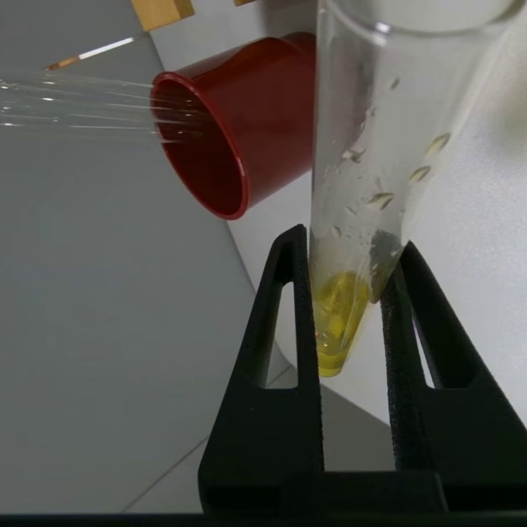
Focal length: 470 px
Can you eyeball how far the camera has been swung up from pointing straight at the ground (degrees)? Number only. 66
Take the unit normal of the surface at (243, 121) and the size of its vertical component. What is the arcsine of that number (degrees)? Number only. 7
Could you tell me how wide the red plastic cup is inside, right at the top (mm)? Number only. 73
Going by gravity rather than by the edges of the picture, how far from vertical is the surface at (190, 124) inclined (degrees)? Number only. 21
